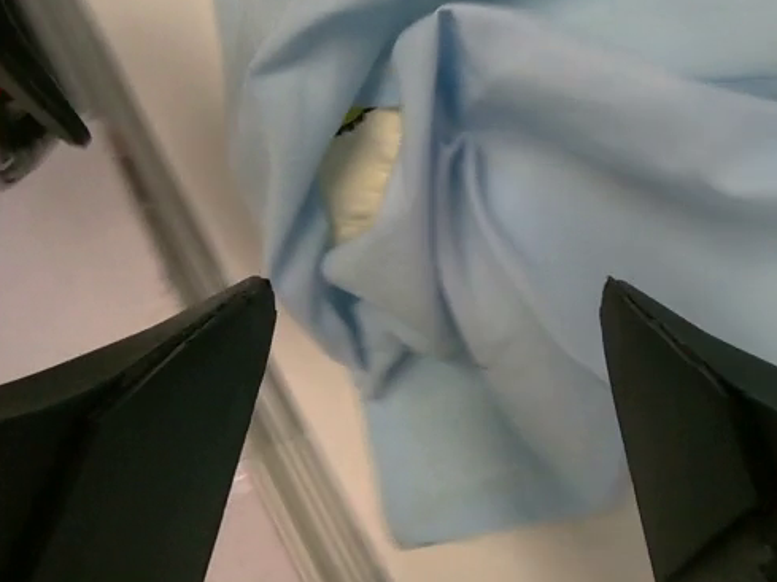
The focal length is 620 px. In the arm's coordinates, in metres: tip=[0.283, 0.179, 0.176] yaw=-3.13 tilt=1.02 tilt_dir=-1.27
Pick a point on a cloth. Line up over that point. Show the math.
Cloth: at (598, 19)
Where the gripper would land: (532, 287)
Error right in the picture ≈ 0.025 m
Error up in the picture ≈ 0.089 m
Picture right, in the arm's axes = (cos(yaw), sin(yaw)) = (cos(-3.13), sin(-3.13)) = (-1.000, -0.012)
Picture up, in the arm's axes = (-sin(yaw), cos(yaw)) = (0.012, -1.000)
Move = error right × picture right + error up × picture up = 0.025 × (-1.000, -0.012) + 0.089 × (0.012, -1.000) = (-0.024, -0.089) m
Target = tip + move = (0.283, 0.179) + (-0.024, -0.089) = (0.259, 0.090) m
Length of the move = √((-0.024)² + (-0.089)²) = 0.092 m
Lined up before moving (within 0.02 m)? 0.092 ≥ 0.02, so no
